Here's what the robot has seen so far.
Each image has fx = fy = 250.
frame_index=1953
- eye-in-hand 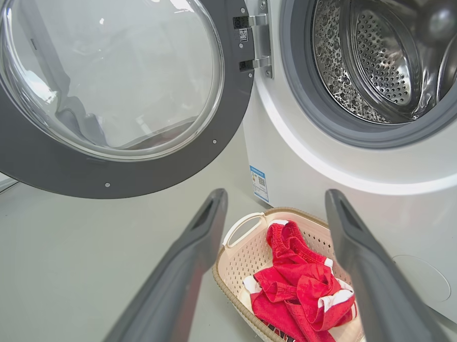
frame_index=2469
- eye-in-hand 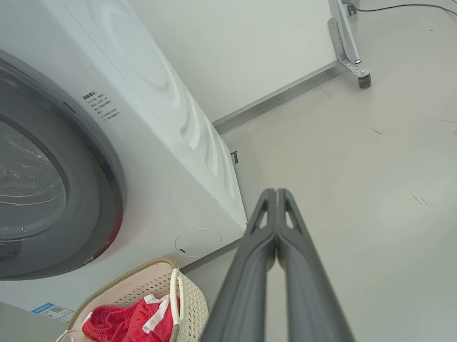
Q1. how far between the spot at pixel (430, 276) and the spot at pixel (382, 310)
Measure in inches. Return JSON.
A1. {"estimate_in": 4}

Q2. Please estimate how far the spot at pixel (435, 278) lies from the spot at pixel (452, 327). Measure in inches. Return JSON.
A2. {"estimate_in": 3}

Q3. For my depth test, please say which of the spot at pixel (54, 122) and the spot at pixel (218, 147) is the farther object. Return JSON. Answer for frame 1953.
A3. {"estimate": "spot at pixel (218, 147)"}

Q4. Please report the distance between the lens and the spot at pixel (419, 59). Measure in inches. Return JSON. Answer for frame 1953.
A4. {"estimate_in": 21}

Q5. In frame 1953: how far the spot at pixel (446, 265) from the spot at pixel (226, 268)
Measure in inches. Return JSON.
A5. {"estimate_in": 14}

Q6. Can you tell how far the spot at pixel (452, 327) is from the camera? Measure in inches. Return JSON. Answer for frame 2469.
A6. {"estimate_in": 12}

